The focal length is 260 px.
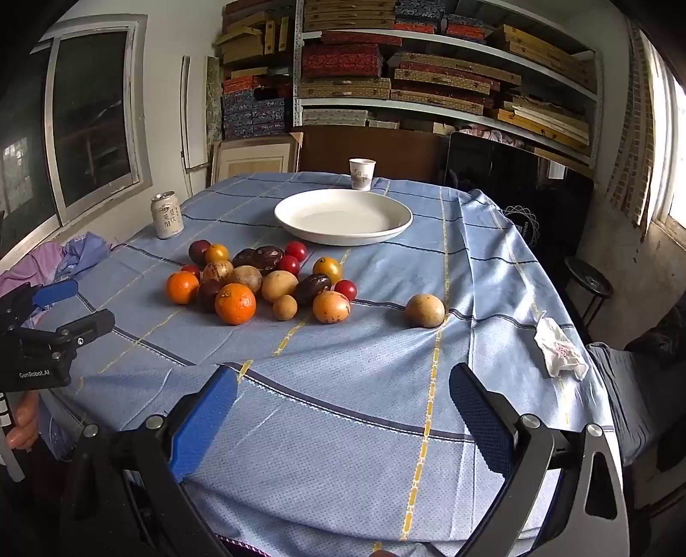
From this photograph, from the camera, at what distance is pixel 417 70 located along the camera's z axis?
1.01 meters

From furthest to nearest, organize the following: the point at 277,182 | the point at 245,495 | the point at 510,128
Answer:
1. the point at 510,128
2. the point at 277,182
3. the point at 245,495

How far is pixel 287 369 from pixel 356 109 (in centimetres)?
159.9

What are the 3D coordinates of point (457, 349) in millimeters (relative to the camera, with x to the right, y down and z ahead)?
(117, 59, 252)

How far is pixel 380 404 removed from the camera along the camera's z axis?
202 mm

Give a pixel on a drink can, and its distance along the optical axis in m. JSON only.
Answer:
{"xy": [166, 215], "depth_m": 0.434}

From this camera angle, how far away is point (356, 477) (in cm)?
15.0

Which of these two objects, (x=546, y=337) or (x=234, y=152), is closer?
(x=546, y=337)

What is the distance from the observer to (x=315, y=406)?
0.637 ft

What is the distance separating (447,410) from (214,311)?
0.27 meters

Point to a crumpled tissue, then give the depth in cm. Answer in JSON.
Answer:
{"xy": [560, 351], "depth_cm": 22.8}

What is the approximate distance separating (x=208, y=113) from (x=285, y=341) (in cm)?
188.6

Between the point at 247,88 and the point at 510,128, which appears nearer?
the point at 510,128

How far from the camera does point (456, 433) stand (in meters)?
0.18

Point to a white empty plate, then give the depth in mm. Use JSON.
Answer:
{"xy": [343, 215], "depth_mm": 524}

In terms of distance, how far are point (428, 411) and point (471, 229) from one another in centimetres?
44.3

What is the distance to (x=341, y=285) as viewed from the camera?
30.8 centimetres

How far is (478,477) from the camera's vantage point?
14.4 centimetres

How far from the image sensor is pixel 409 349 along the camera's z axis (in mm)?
256

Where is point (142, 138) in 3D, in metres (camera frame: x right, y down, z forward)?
(-1.146, -0.876, 0.970)

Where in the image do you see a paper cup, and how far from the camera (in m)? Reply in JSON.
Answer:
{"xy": [362, 174], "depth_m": 0.660}
